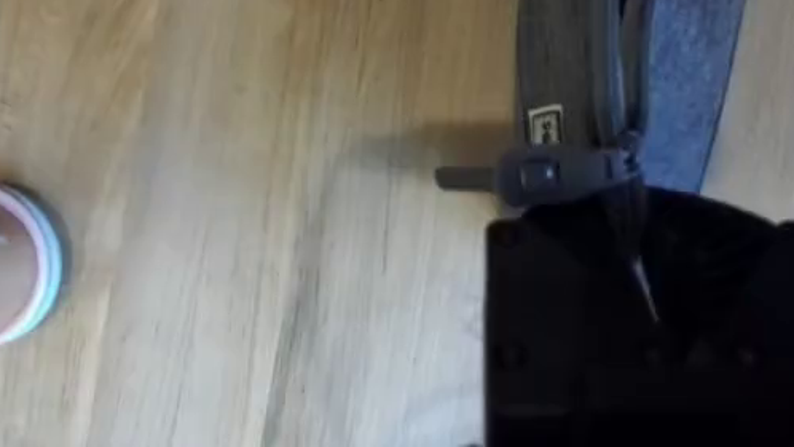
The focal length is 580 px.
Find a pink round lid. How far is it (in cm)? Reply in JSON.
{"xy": [5, 289], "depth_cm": 26.8}
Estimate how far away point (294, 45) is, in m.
0.284
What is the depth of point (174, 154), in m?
0.291
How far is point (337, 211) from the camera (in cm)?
28.1
